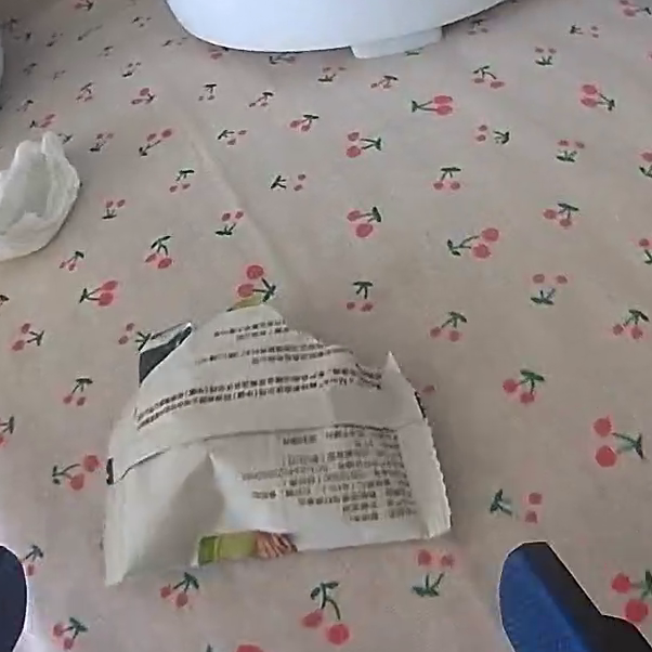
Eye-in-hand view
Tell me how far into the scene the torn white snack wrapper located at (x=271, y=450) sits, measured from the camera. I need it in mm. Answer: 177 millimetres
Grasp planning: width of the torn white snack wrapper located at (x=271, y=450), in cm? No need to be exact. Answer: 9 centimetres
